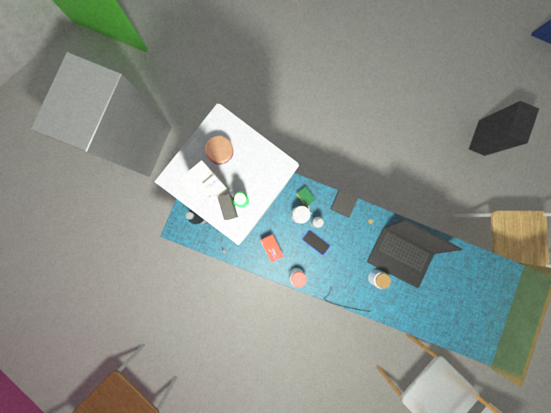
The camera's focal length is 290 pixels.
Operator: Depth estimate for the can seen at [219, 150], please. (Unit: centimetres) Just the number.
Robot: 88
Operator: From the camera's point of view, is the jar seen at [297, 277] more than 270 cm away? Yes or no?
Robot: No.
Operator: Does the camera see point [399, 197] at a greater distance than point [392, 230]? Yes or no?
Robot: Yes.
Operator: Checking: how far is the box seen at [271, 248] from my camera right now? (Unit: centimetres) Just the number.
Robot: 147
